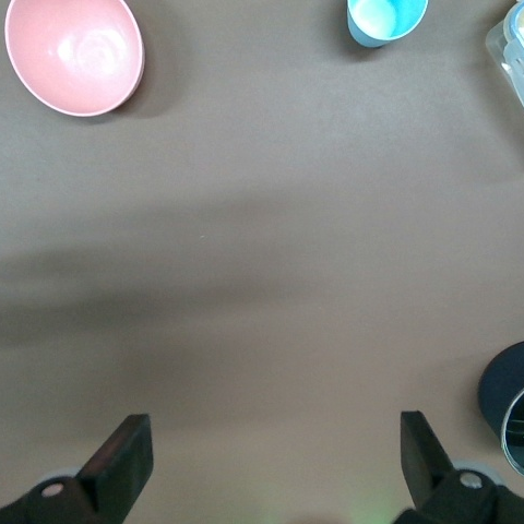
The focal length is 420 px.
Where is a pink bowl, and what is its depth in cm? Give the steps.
Pixel: (74, 49)
Edges: (10, 58), (143, 58)
Size in the image = 143 − 10 = 133 px
Physical size ≈ 13.5 cm
Distance from the camera = focal length × physical size / size in the image = 420 × 13.5 / 133 = 42.6 cm
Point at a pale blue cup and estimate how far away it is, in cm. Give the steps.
Pixel: (377, 22)
Edges: (348, 24), (417, 24)
Size in the image = 417 − 348 = 69 px
Physical size ≈ 6.9 cm
Distance from the camera = focal length × physical size / size in the image = 420 × 6.9 / 69 = 42.0 cm
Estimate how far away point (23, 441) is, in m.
0.610
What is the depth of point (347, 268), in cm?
54.6
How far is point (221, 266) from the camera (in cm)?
54.2
